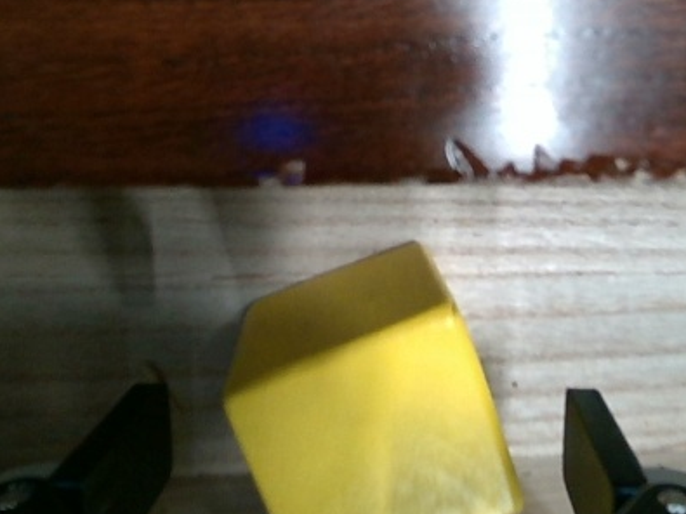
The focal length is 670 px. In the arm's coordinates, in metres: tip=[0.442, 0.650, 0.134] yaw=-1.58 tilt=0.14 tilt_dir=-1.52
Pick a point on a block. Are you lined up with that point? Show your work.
Block: pixel (362, 410)
Where the gripper would land: (373, 405)
Offset right in the image: about -0.005 m
Offset up in the image: about 0.014 m
Image right, in the arm's axes = (cos(yaw), sin(yaw)) = (cos(-1.58), sin(-1.58)) = (-0.009, -1.000)
Image up, in the arm's axes = (-sin(yaw), cos(yaw)) = (1.000, -0.009)
Move = offset right * image right + offset up * image up = -0.005 * (-0.009, -1.000) + 0.014 * (1.000, -0.009) = (0.014, 0.005) m
Target = tip + move = (0.442, 0.650) + (0.014, 0.005) = (0.456, 0.655) m
Length of the move = sqrt(0.014^2 + 0.005^2) = 0.015 m
Lined up (within 0.02 m)? 0.015 < 0.02, so yes
